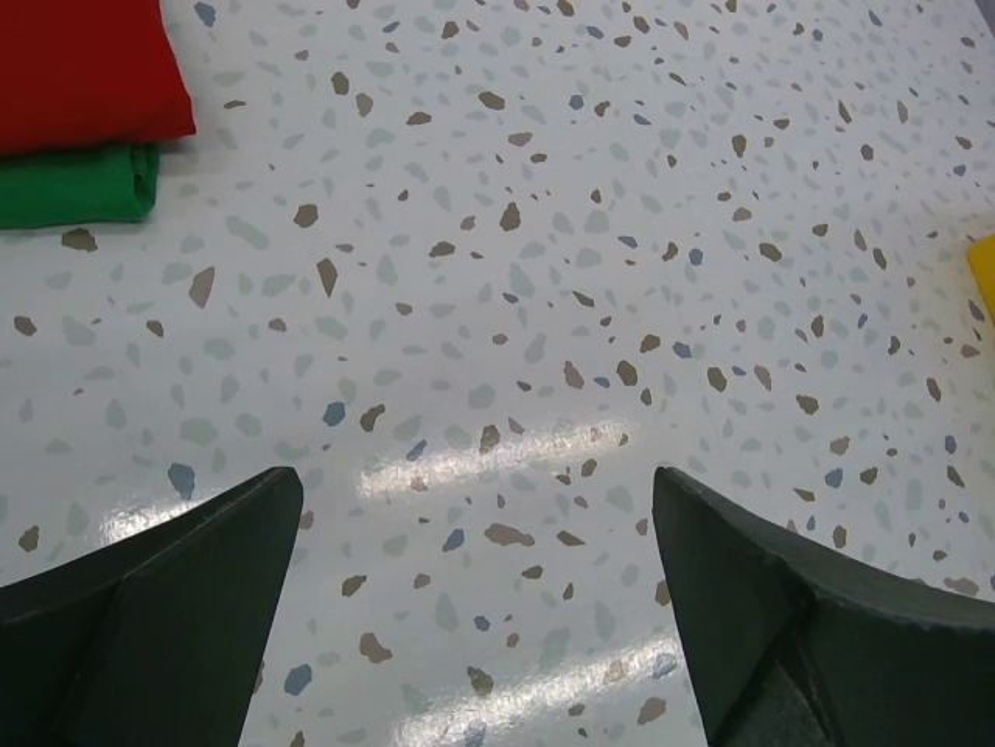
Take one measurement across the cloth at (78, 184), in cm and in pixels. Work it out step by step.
Real span ≈ 3.8 cm
Edge pixels: (77, 152), (81, 222)
Span in the image = √((81 - 77)² + (222 - 152)²) = 70 px
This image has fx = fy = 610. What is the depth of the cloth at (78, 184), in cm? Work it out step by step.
Distance = focal length × real span / span in the image = 610 × 3.8 / 70 = 33.1 cm
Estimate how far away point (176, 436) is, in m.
0.336
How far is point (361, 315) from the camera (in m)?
0.384
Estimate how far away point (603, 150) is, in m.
0.475
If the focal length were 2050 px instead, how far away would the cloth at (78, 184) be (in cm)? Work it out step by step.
Distance = focal length × real span / span in the image = 2050 × 3.8 / 70 = 111.3 cm
